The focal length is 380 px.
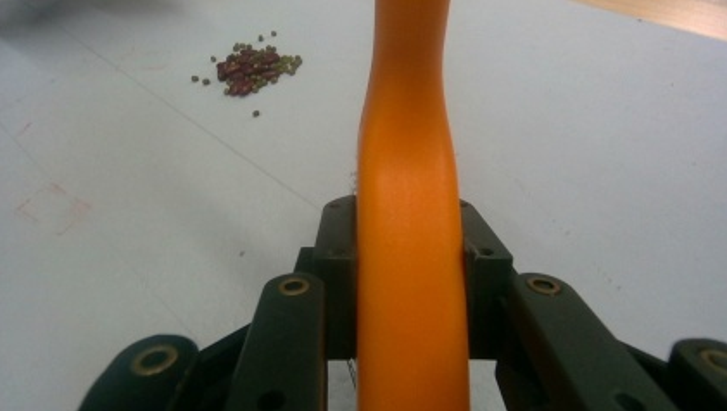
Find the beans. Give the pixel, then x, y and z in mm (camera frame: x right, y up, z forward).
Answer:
(249, 69), at (-88, 105, 288)

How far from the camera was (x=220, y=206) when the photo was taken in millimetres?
225

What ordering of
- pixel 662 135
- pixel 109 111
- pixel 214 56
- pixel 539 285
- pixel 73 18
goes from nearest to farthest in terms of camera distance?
pixel 539 285 → pixel 662 135 → pixel 109 111 → pixel 214 56 → pixel 73 18

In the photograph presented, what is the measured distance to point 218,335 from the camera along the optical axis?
0.181 metres

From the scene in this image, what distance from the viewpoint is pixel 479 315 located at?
0.252ft

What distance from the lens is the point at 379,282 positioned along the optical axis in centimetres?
7.7

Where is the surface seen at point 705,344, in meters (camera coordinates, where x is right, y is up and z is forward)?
(0.054, -0.022, 0.059)

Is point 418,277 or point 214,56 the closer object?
point 418,277

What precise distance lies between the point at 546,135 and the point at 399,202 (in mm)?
197

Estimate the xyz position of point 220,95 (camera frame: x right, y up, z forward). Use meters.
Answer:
(-0.109, 0.083, 0.284)

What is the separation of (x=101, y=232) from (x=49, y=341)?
0.062 m

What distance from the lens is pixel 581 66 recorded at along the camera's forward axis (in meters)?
0.277

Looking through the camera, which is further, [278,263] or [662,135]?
[662,135]

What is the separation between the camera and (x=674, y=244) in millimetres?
193

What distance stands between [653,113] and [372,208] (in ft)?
0.841

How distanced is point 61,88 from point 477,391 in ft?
1.216

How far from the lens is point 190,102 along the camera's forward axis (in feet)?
0.923

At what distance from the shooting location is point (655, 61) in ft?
0.899
